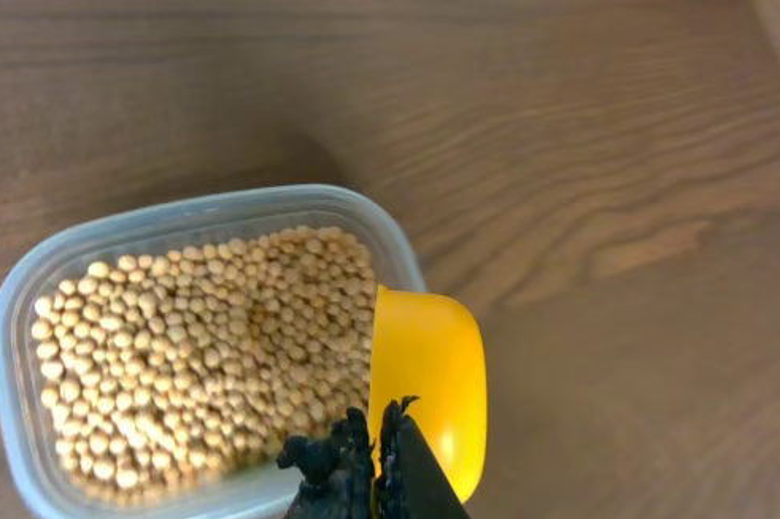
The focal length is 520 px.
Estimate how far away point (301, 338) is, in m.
0.23
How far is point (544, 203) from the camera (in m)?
0.34
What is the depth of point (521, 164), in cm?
34.0
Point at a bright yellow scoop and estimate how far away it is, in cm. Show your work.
Position in the image: (426, 335)
Endpoints: (370, 390), (486, 396)
Size in the image = √((486 − 370)² + (396 − 390)²) = 116 px
True size ≈ 2.9 cm
Depth = focal length × true size / size in the image = 520 × 2.9 / 116 = 13.0 cm
